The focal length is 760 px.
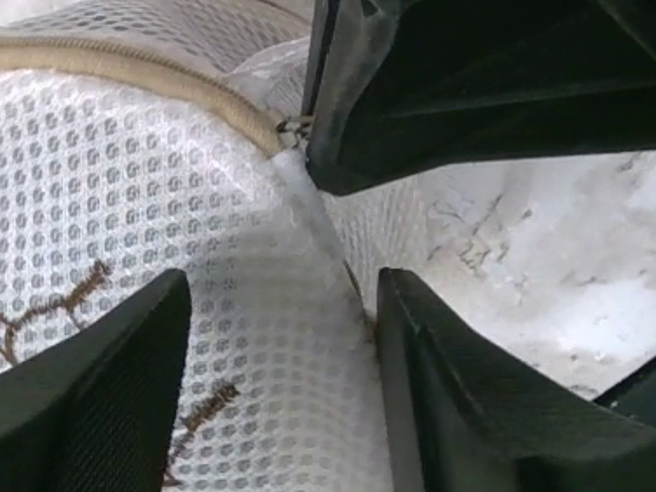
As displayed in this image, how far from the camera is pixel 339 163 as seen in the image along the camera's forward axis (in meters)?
0.142

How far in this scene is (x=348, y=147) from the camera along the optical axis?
0.136 metres

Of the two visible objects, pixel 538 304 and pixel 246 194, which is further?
pixel 538 304

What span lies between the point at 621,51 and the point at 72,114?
99mm

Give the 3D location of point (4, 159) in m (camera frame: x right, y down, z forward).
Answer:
(-0.065, -0.017, 0.150)

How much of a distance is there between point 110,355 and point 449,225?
185mm

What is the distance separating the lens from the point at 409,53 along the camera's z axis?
0.360 feet

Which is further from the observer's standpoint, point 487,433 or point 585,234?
point 585,234

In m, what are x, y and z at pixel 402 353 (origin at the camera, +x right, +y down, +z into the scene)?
(0.012, 0.017, 0.126)

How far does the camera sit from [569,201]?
0.855 ft

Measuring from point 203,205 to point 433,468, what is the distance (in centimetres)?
6.9

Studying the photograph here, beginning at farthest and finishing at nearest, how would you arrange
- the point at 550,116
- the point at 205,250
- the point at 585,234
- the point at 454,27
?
the point at 585,234
the point at 205,250
the point at 550,116
the point at 454,27

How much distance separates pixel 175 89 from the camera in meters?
0.141

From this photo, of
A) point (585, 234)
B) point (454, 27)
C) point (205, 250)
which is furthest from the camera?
point (585, 234)

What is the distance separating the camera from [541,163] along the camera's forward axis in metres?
0.258

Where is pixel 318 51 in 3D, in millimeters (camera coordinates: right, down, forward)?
(-2, -34, 128)

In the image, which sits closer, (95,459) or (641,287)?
(95,459)

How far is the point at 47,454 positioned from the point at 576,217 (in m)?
0.221

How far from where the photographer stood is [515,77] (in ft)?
0.362

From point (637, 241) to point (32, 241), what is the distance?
0.198 metres

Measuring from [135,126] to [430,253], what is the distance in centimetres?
14.8

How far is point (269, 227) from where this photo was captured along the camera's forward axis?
0.468 ft

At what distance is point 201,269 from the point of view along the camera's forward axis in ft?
0.486
